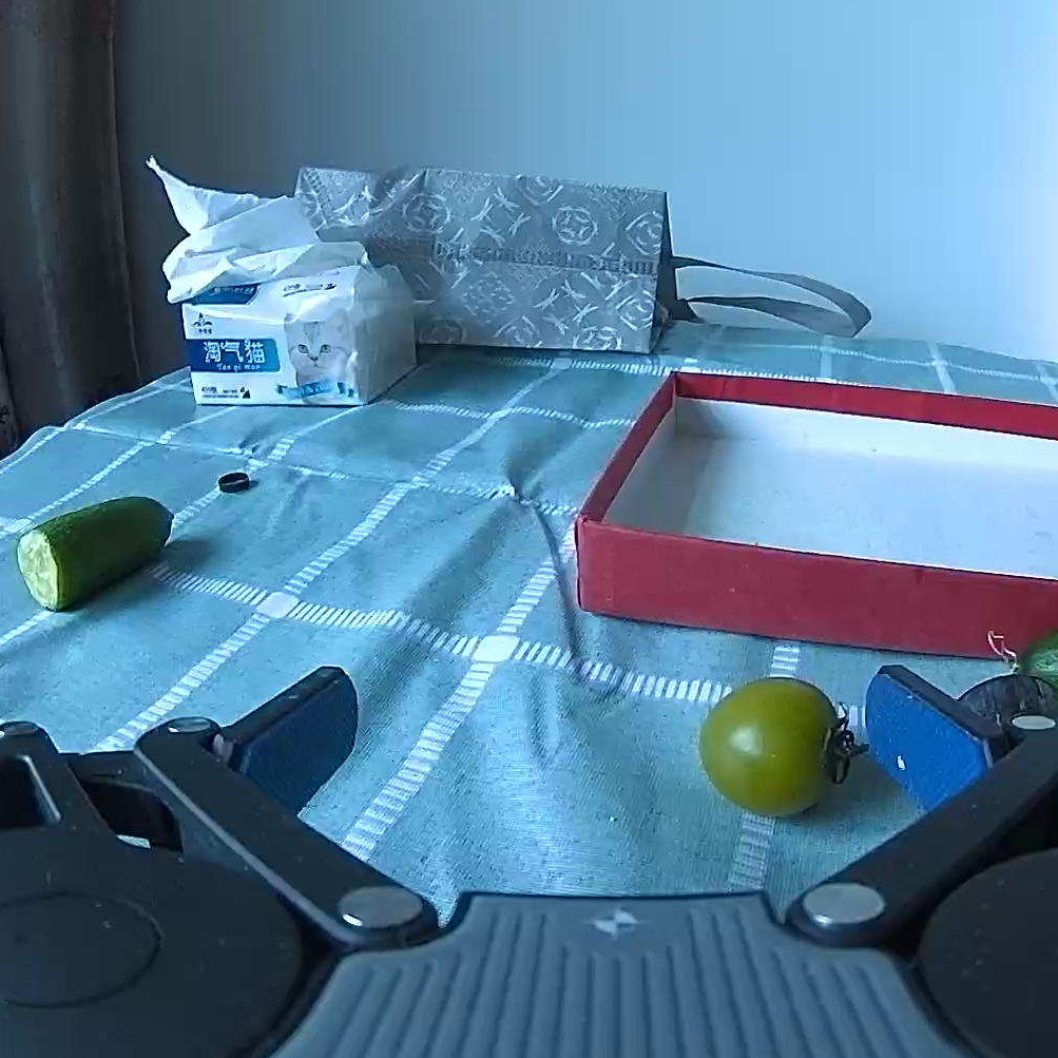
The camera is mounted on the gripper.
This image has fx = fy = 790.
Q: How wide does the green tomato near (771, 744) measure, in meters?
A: That'd be about 0.035 m.
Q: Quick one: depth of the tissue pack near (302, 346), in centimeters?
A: Its depth is about 44.6 cm.
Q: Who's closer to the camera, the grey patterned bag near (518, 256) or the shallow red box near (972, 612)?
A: That would be the shallow red box.
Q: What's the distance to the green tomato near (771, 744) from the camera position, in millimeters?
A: That's 173 mm.
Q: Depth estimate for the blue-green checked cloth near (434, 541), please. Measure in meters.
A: The camera is 0.311 m from the blue-green checked cloth near (434, 541).
